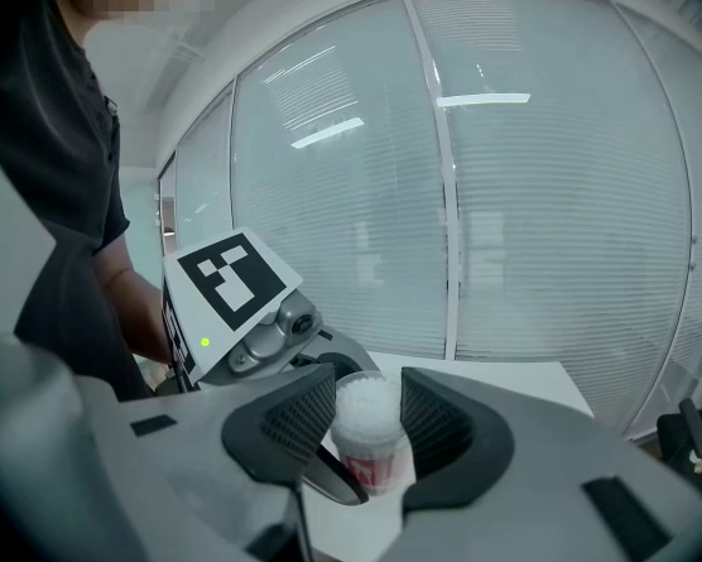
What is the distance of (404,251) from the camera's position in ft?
1.949

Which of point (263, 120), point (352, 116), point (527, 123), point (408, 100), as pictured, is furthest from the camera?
point (263, 120)

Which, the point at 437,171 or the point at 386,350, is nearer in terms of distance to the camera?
the point at 437,171

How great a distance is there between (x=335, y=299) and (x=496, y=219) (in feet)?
2.077

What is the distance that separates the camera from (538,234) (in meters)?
0.392

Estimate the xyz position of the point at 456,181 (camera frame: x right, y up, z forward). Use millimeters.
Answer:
(307, 293, 467)

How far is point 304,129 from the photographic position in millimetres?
638

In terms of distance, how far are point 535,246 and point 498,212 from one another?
0.156 meters

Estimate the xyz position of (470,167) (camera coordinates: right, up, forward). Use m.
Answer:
(0.344, 0.332, 0.438)

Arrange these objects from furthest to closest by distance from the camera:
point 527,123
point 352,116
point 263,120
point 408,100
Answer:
1. point 263,120
2. point 352,116
3. point 408,100
4. point 527,123

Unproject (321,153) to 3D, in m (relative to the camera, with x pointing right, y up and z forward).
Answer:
(-0.121, 0.479, 0.634)

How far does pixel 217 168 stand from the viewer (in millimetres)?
927

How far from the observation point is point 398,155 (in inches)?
20.51

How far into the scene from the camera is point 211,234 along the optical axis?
1.067 m

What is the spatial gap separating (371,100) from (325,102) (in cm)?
20.2

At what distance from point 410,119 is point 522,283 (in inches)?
24.61

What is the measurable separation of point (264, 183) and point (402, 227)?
0.667 m

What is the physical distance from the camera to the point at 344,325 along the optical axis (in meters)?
0.777

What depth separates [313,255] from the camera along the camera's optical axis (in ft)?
2.487

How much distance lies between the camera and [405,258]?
1.959 ft

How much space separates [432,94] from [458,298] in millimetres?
668

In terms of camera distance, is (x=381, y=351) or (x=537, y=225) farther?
(x=381, y=351)

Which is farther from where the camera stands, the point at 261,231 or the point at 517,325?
the point at 261,231
